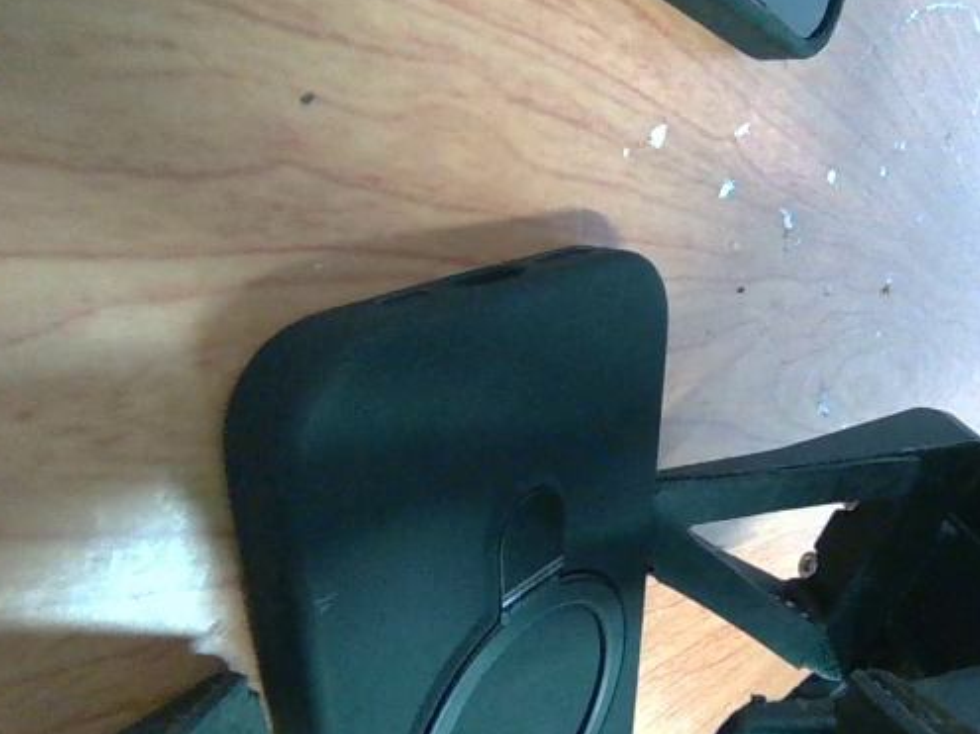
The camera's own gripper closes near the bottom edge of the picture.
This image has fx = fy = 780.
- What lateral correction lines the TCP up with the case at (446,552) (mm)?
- Something like 13 millimeters to the left.
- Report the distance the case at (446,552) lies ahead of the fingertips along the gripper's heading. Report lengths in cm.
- 1.3 centimeters.
